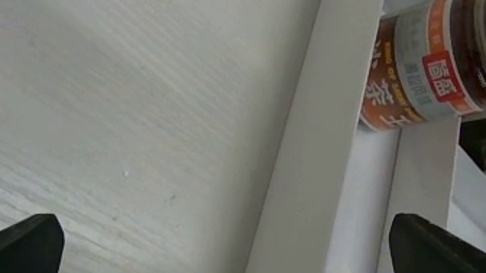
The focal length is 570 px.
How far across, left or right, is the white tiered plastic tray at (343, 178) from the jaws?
It comes to 5 centimeters to the right.
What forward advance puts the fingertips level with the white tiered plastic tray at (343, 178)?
It's 6 centimeters.
